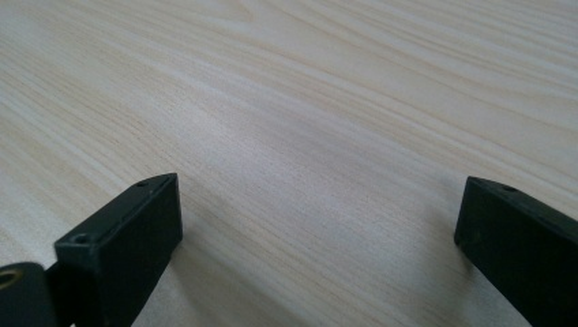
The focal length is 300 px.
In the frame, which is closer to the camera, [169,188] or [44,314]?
[44,314]

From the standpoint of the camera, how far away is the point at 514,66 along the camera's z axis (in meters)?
0.137

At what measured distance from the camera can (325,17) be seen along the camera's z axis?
0.152m

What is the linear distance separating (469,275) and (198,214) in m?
0.096

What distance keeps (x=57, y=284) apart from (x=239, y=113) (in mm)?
87

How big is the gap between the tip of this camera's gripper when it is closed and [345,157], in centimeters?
1.7

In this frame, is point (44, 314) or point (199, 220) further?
point (199, 220)

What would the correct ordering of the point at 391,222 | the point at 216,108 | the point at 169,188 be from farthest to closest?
the point at 216,108
the point at 391,222
the point at 169,188

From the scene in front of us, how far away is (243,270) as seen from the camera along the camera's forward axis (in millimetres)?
100

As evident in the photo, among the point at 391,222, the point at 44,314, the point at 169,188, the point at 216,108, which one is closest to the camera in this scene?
the point at 44,314

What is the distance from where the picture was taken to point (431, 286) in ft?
0.318

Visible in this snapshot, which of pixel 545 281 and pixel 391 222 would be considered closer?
pixel 545 281

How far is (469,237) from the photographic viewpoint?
8.2 cm

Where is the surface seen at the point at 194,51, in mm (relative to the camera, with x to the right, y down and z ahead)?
(-45, -54, 142)

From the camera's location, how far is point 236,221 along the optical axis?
0.351 feet

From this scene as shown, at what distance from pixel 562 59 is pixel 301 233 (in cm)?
14.8

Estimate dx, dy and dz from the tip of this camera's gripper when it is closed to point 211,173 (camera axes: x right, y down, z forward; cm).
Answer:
(-3.8, -0.2, 0.3)

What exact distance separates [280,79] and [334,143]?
40 millimetres

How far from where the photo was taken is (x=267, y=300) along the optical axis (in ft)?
0.314

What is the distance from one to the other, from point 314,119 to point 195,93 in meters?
0.054

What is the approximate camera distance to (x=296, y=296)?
96 mm

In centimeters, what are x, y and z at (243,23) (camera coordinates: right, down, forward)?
(-2.3, -7.1, 15.0)

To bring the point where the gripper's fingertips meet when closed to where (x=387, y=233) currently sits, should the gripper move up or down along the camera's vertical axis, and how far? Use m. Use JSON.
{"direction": "down", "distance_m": 0.018}

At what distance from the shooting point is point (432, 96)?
13.0 centimetres

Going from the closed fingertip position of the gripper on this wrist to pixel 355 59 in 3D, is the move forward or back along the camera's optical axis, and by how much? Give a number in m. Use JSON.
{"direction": "forward", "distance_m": 0.027}

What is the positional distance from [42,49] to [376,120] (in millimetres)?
163

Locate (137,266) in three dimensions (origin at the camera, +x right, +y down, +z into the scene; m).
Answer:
(-0.034, 0.023, 0.066)
